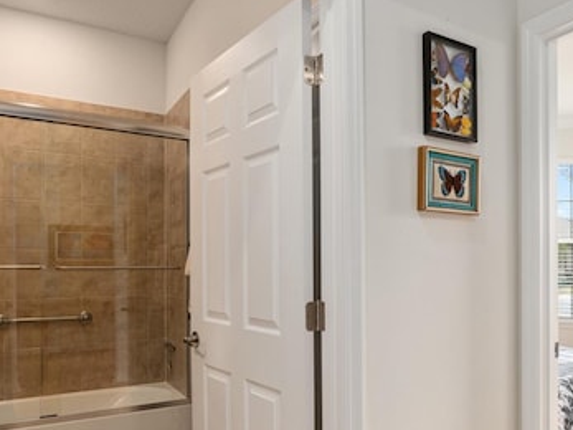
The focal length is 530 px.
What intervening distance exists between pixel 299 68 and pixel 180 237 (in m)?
2.26

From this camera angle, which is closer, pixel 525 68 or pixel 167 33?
pixel 525 68

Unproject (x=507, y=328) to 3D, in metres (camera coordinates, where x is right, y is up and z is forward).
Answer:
(0.83, -0.42, 1.87)

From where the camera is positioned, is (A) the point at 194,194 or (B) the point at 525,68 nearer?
(B) the point at 525,68

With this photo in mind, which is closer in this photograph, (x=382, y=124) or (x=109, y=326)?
(x=382, y=124)

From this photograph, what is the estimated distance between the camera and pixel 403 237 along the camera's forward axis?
66.0 inches

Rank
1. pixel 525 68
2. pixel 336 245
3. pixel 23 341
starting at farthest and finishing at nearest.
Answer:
pixel 23 341 → pixel 525 68 → pixel 336 245

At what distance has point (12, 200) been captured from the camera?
11.8 ft

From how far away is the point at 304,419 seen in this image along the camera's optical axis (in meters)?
1.64

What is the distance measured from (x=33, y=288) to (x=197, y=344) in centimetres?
176

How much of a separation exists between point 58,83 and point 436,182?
309 cm

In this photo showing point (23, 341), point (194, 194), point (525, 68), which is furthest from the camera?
point (23, 341)

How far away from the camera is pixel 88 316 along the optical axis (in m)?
3.75

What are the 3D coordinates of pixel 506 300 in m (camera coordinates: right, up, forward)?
(0.82, -0.32, 1.88)

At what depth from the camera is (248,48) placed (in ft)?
6.81

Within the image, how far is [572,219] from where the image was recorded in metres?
5.56

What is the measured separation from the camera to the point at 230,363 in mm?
2062

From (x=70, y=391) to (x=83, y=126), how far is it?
173 cm

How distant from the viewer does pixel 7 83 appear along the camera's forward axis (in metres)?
3.80

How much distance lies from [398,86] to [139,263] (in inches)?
106

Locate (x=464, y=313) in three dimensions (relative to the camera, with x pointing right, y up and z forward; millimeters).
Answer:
(628, -345, 1778)

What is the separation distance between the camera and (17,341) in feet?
11.6

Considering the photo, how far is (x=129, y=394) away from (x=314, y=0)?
292 cm
